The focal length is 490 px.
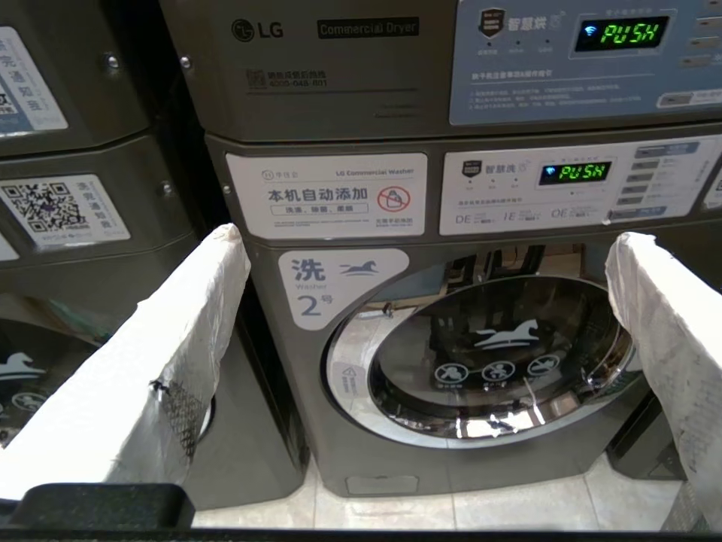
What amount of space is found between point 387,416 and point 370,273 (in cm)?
35.6

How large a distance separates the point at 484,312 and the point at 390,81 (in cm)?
36.8

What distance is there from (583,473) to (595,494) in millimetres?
50

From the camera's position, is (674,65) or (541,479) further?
(541,479)

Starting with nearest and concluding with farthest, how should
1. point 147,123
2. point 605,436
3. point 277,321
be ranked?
point 147,123 < point 277,321 < point 605,436

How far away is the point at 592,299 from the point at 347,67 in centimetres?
46.2

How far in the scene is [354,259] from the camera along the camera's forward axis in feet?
1.829

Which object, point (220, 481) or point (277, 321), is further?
point (220, 481)

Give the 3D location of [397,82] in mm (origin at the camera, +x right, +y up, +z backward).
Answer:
(30, 152, -401)

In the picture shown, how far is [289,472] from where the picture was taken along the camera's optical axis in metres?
1.091

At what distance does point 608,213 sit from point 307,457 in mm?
936

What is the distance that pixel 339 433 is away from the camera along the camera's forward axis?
90.1cm

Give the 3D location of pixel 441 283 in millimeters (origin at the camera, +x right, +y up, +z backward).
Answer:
(99, -15, -602)

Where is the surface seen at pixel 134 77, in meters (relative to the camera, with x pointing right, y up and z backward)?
(-0.193, 0.166, -0.436)

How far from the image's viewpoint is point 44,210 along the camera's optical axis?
502 mm

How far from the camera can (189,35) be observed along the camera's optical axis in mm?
387

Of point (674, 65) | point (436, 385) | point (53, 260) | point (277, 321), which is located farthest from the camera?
point (436, 385)

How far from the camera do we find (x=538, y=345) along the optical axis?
0.729m

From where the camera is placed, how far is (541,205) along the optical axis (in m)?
0.503

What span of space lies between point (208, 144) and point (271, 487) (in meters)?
0.868

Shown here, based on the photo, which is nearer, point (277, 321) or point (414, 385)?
point (277, 321)

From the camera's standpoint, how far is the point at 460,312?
664mm

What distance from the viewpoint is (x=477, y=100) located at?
41.3cm
